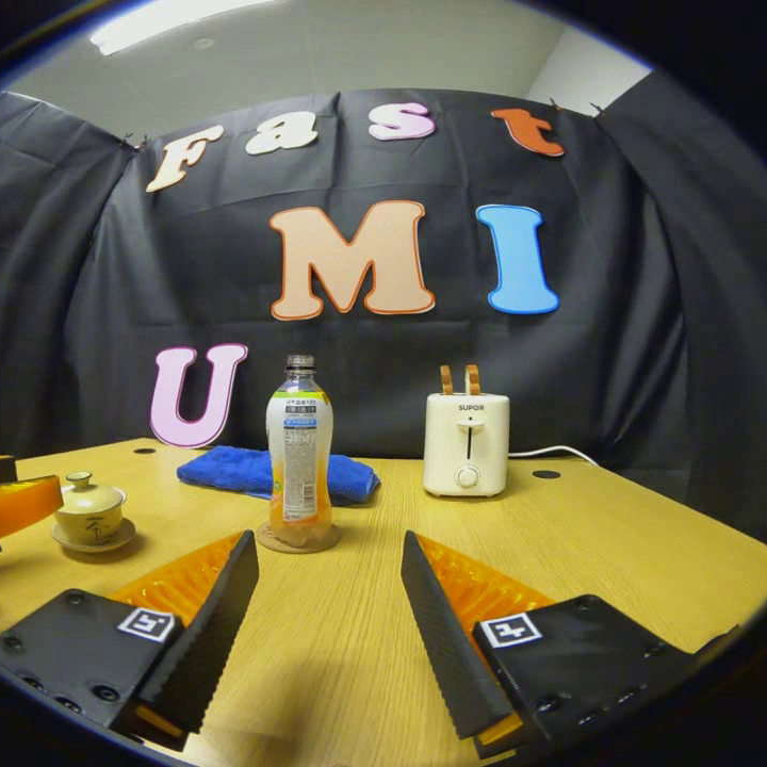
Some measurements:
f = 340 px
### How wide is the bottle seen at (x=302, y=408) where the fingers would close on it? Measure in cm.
5.7 centimeters

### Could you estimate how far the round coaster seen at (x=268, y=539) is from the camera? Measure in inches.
13.2 inches

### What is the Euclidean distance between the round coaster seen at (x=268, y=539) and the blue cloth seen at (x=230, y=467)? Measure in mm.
247 millimeters

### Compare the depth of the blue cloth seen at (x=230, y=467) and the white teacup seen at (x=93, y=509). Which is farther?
the blue cloth

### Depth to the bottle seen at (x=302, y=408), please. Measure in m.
0.305 meters

